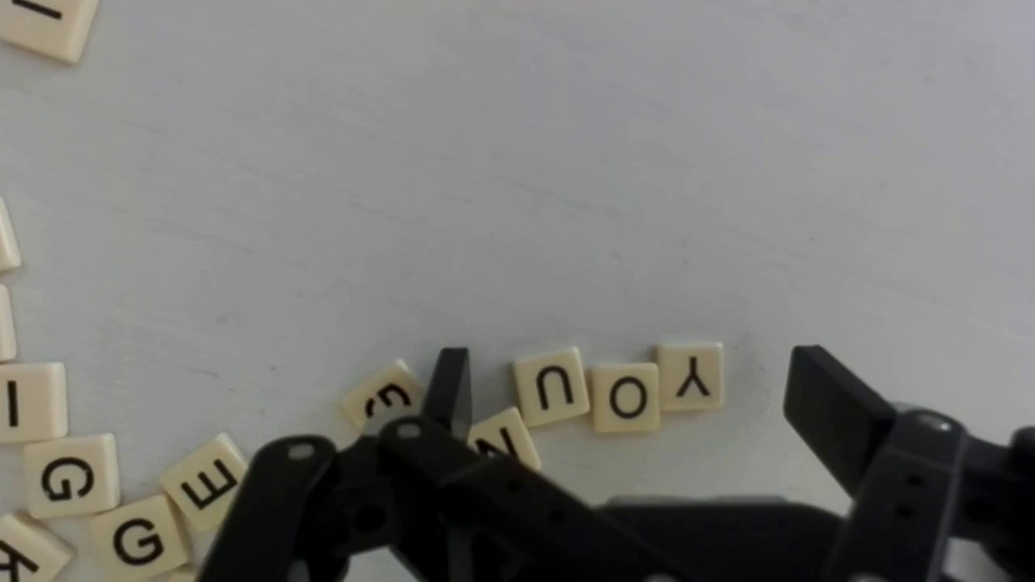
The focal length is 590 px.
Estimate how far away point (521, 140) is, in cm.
16.0
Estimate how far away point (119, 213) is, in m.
0.147
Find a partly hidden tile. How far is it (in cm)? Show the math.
Position in the image: (73, 487)
Edge pixels: (67, 437), (75, 514)
Size in pixels = sqrt((75 - 67)^2 + (514 - 437)^2) = 77 px
True size ≈ 1.9 cm
Depth = focal length * true size / size in pixels = 590 * 1.9 / 77 = 14.6 cm
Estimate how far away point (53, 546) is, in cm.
14.2
